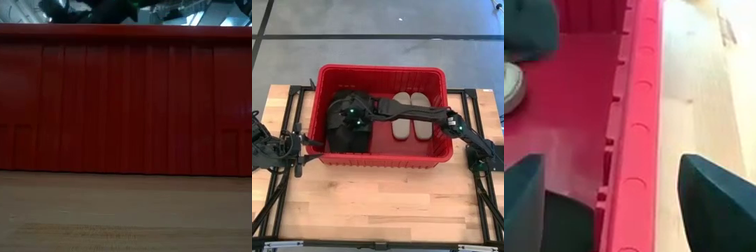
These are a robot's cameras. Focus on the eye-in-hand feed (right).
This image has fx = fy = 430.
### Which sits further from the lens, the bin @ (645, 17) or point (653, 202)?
That's the bin @ (645, 17).

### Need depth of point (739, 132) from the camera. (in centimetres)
Approximately 50.2 centimetres.

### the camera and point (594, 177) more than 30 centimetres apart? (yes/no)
yes

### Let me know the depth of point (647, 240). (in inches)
The camera is 6.3 inches from point (647, 240).

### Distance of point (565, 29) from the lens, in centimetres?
61.6 centimetres, roughly.

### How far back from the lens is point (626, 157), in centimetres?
18.9 centimetres, roughly.

